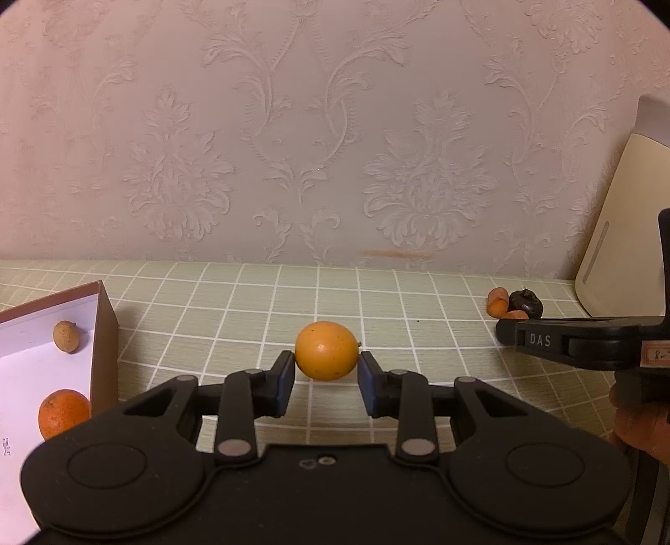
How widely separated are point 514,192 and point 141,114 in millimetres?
402

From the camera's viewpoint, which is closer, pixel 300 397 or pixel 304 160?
pixel 300 397

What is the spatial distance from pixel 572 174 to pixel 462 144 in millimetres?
156

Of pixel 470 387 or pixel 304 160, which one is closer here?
pixel 470 387

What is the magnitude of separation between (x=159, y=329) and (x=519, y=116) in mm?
393

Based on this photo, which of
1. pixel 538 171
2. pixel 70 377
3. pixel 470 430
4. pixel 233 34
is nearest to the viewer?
pixel 470 430

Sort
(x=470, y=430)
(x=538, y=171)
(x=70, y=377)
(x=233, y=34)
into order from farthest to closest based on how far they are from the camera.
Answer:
(x=538, y=171), (x=233, y=34), (x=70, y=377), (x=470, y=430)

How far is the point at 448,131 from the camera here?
0.848 ft

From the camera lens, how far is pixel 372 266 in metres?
0.343

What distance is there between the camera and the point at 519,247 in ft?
1.062

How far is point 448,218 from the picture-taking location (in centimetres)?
30.8

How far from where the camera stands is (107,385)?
152 mm

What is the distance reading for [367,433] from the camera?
168 millimetres

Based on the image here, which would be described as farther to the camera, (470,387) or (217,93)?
(217,93)

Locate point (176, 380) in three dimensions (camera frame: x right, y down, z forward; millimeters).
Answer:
(-50, 31, 90)

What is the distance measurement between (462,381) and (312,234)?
24.9 centimetres

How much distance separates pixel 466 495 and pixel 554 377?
225 mm

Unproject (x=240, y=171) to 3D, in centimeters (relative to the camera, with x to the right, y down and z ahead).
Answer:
(-8.5, -11.1, 28.3)

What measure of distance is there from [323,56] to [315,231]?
0.576ft

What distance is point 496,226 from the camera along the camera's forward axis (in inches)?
12.23

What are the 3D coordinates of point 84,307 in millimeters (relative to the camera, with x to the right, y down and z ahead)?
(-200, 19, 198)

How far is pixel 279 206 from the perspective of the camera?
0.997 ft

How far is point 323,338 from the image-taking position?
14.8 centimetres
